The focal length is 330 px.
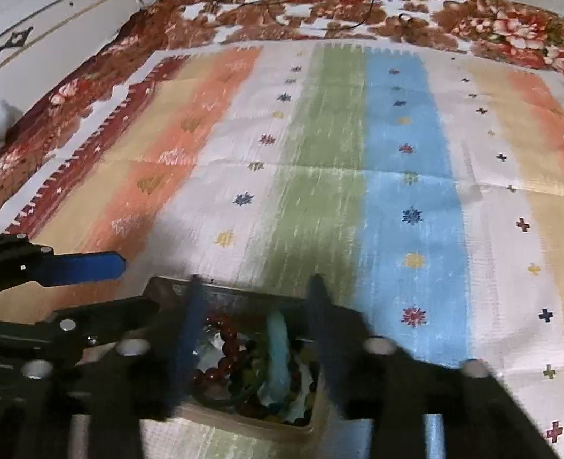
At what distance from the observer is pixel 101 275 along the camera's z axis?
6.74 inches

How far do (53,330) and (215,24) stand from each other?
93.2 cm

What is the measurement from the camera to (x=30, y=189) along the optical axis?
42.7 cm

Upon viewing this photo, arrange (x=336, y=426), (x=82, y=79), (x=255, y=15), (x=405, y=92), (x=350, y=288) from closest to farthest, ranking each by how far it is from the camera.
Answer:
(x=336, y=426), (x=350, y=288), (x=405, y=92), (x=82, y=79), (x=255, y=15)

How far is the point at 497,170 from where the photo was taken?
359 mm

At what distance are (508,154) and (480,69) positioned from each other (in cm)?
29.9

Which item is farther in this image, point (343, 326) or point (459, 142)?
point (459, 142)

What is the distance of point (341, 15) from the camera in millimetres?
737

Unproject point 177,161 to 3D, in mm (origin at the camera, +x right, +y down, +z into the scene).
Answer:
(-146, -94, 435)

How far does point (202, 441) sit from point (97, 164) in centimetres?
43.2

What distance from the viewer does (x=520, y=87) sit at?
1.602 feet

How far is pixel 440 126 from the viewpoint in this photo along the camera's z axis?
42.7cm

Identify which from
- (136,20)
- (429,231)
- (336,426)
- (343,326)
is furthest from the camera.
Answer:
(136,20)

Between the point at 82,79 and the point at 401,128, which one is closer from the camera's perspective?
the point at 401,128

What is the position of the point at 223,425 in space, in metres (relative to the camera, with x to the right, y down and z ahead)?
(-0.040, 0.144, 0.206)

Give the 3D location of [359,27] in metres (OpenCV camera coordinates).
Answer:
(0.204, -0.499, 0.696)

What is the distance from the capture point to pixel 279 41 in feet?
2.204

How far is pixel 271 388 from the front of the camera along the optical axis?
24.0 cm

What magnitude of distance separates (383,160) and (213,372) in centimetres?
31.2

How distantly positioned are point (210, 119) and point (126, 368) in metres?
0.479

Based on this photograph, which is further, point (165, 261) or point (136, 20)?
point (136, 20)

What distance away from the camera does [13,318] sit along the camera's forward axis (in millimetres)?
281

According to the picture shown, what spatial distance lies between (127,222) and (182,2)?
95.5cm
